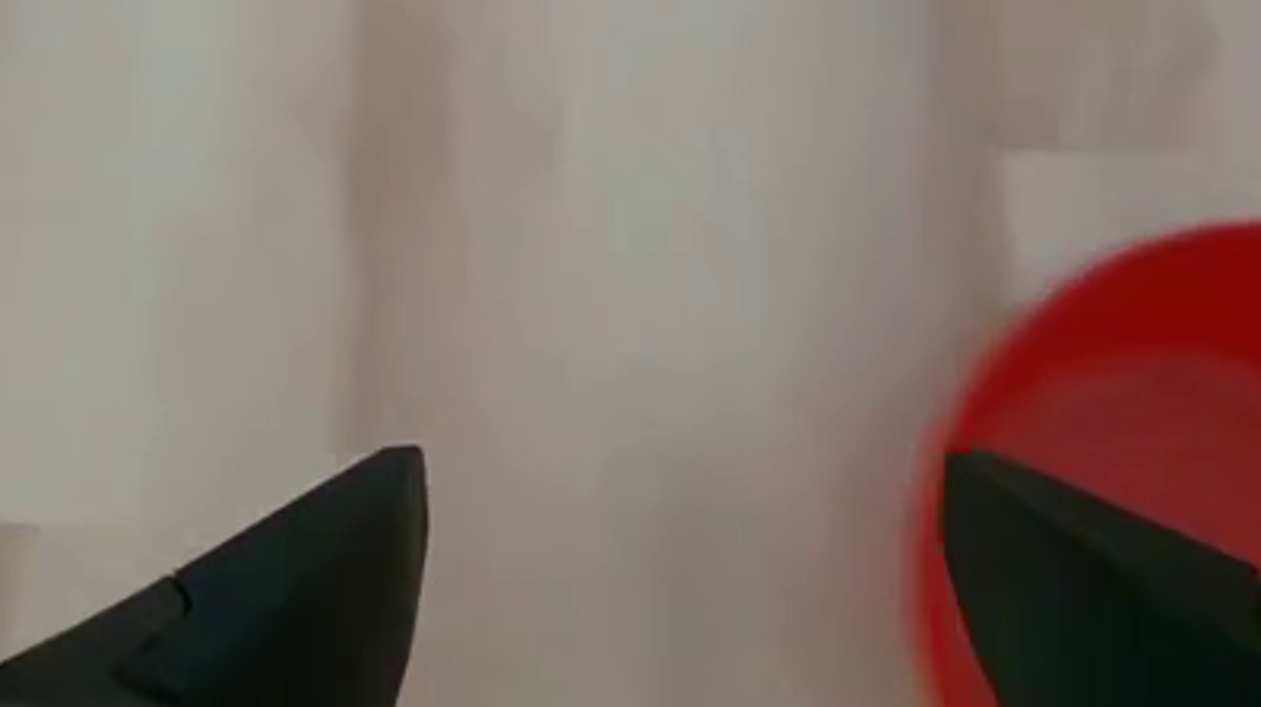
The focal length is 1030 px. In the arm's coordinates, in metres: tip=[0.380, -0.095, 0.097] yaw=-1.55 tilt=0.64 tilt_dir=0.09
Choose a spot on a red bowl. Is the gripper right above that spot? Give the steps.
Red bowl: at (1259, 473)
Going straight down, the gripper lands at: (677, 559)
Gap right in the picture ≈ 0.115 m
Gap up in the picture ≈ 0.016 m
Picture right, in the arm's axes = (cos(yaw), sin(yaw)) = (cos(-1.55), sin(-1.55)) = (0.021, -1.000)
Picture up, in the arm's axes = (-sin(yaw), cos(yaw)) = (1.000, 0.021)
Move = gap right × picture right + gap up × picture up = 0.115 × (0.021, -1.000) + 0.016 × (1.000, 0.021) = (0.018, -0.115) m
Target = tip + move = (0.380, -0.095) + (0.018, -0.115) = (0.398, -0.210) m
Length of the move = √(0.018² + (-0.115)²) = 0.116 m
Lined up (within 0.02 m)? 0.116 ≥ 0.02, so no
